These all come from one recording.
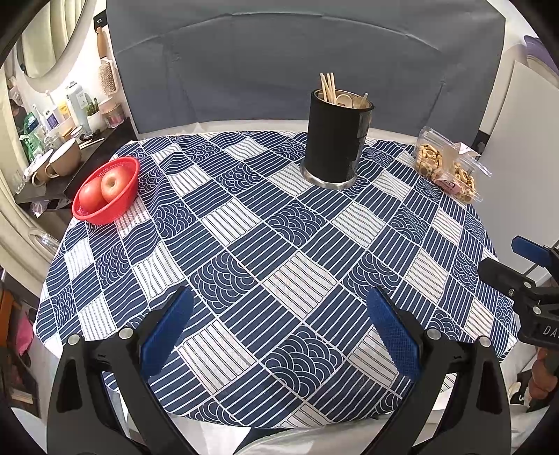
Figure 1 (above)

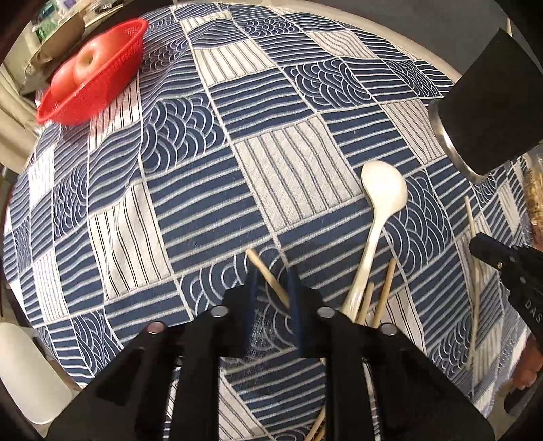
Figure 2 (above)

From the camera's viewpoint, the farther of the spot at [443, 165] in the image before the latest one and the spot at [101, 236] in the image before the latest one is the spot at [443, 165] in the image before the latest one.
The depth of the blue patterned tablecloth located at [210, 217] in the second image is 125 mm.
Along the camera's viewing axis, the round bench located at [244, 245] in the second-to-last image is 315 mm out.
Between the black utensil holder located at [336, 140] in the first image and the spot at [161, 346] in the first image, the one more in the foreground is the spot at [161, 346] in the first image.
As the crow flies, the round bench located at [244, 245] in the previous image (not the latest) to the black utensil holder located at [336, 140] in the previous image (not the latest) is 218 mm.
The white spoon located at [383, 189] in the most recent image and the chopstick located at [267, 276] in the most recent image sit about 95 mm from each other.
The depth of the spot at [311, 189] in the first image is 389 mm.
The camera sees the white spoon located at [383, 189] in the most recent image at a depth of 126 mm.
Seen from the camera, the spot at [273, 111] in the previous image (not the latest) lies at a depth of 532 mm.
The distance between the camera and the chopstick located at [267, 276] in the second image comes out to 117 mm.
